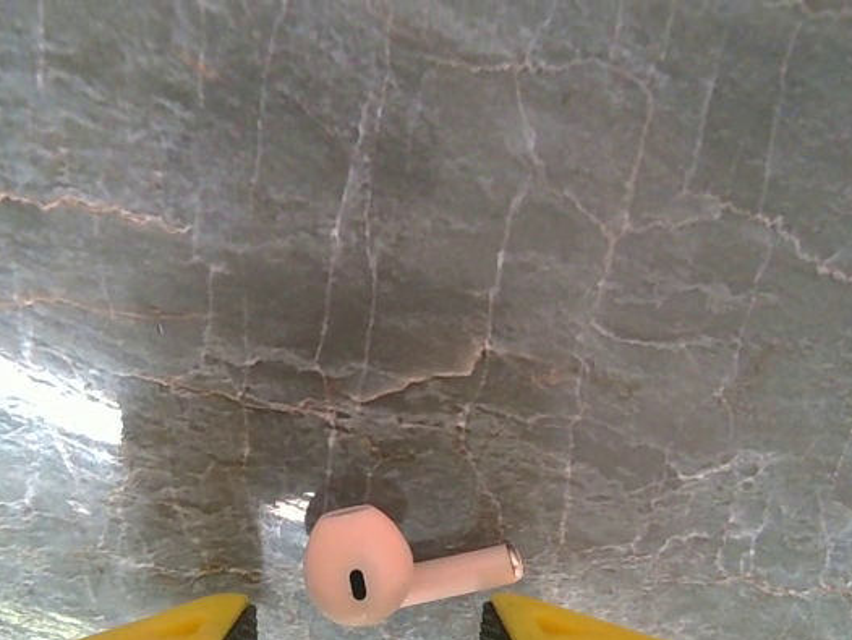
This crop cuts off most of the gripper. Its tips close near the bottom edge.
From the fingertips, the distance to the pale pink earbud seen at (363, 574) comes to 0.010 m.
